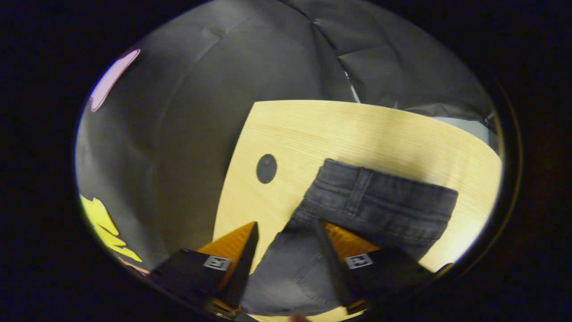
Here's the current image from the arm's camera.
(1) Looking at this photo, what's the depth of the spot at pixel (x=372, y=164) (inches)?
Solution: Around 5.9 inches.
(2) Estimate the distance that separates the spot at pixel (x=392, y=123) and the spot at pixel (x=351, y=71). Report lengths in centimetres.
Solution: I'd say 52.9 centimetres.
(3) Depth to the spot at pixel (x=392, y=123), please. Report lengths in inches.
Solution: 5.2 inches, roughly.
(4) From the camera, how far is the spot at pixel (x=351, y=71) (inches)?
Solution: That's 17.6 inches.
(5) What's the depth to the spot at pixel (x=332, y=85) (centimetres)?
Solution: It's roughly 43.0 centimetres from the lens.
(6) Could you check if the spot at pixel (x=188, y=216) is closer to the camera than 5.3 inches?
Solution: No
